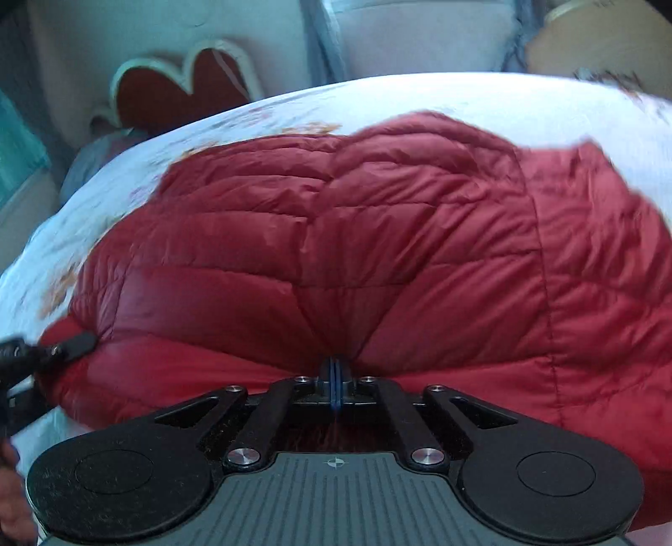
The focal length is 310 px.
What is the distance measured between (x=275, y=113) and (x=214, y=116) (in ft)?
0.718

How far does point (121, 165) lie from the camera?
604 millimetres

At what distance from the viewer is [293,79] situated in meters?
1.199

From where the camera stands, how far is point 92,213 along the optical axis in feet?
1.496

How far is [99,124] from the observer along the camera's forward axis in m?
1.396

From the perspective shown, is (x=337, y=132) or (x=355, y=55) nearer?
(x=337, y=132)

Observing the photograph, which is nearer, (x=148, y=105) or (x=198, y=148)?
(x=198, y=148)

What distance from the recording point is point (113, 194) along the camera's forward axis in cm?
48.3

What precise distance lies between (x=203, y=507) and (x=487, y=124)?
40.4cm

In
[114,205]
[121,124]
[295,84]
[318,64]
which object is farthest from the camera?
[121,124]

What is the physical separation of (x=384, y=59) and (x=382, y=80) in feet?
2.834

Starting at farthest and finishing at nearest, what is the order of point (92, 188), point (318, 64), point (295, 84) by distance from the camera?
1. point (295, 84)
2. point (318, 64)
3. point (92, 188)

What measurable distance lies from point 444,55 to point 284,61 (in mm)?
709

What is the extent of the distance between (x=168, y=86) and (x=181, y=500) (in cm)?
181.9

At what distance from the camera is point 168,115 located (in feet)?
4.409

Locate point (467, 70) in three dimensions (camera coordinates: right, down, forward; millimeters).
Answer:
(567, -949, 1018)

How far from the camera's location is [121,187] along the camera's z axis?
19.19 inches

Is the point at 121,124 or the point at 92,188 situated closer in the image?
the point at 92,188

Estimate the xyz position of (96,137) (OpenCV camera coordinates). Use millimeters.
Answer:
(-1614, -1030, 1459)

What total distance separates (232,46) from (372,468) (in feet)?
5.206

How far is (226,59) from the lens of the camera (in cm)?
109.2

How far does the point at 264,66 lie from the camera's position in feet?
3.791

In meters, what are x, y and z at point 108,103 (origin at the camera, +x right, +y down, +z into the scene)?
(-1.409, -1.158, 1.293)
